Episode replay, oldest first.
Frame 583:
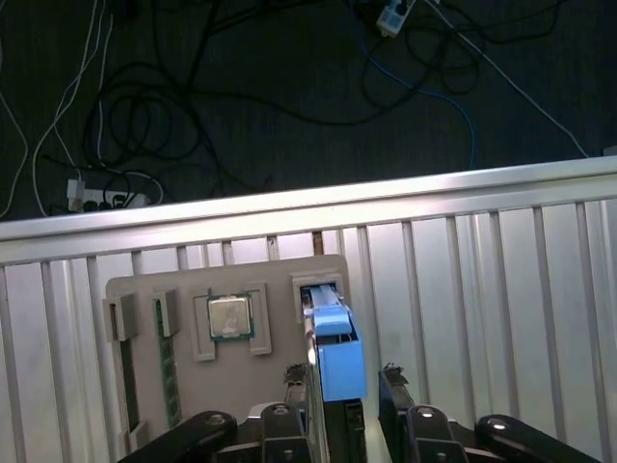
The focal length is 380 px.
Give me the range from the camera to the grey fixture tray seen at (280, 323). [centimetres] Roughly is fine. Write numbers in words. Thirty-three centimetres
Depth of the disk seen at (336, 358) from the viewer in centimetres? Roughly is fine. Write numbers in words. Eighteen centimetres
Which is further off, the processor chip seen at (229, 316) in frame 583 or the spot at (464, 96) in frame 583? The spot at (464, 96) in frame 583
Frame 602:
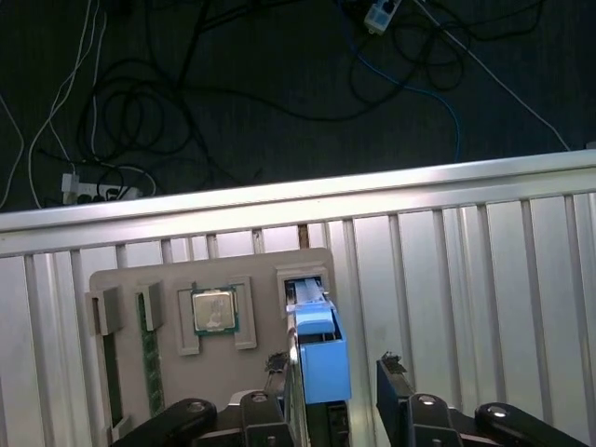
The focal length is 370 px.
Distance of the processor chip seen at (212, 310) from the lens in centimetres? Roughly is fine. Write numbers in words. Thirty centimetres
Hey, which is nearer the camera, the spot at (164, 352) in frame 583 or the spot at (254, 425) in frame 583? The spot at (254, 425) in frame 583
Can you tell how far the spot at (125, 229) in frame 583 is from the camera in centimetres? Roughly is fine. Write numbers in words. Thirty-three centimetres
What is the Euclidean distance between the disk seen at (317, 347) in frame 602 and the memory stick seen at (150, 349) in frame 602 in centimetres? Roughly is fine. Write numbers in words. Nineteen centimetres
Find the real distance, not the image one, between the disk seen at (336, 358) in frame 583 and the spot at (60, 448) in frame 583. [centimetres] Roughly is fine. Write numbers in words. Thirty centimetres
